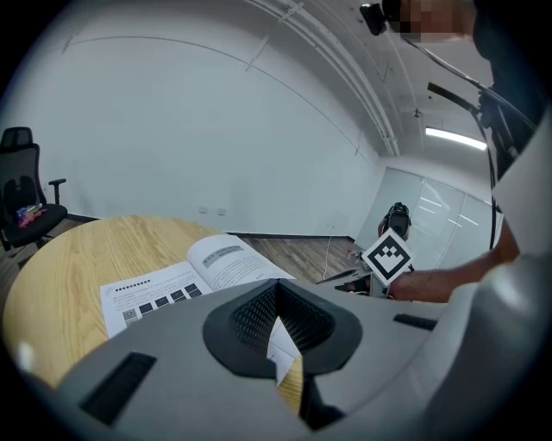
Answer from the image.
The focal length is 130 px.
closer one? the white paperback book @ <186, 274> / point <314, 278> -> white paperback book @ <186, 274>
At what distance from the camera does point <387, 167> appear, in m? Digits only. -> 2.90
